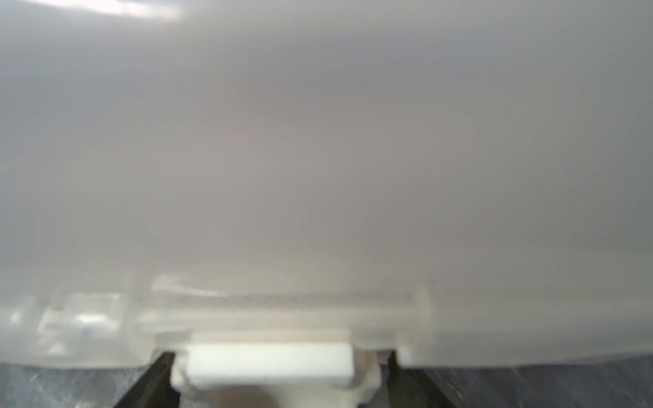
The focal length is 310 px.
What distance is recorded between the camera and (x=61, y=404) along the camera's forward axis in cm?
10.8

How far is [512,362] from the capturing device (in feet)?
0.432

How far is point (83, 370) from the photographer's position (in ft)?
0.378

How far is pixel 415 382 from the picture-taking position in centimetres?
8.5

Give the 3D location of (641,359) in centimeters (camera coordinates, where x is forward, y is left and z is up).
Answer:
(13.4, -11.2, -5.2)

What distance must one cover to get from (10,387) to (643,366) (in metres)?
0.240

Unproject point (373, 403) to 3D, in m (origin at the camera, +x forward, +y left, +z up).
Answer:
(0.119, -0.016, -0.067)

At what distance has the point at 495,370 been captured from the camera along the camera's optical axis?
0.128m

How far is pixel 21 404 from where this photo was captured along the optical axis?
0.107m

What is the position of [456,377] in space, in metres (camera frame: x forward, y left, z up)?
(0.126, -0.046, -0.059)

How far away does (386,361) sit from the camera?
0.107 meters

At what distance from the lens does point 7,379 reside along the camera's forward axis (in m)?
0.111

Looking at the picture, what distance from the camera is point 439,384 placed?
0.124 m
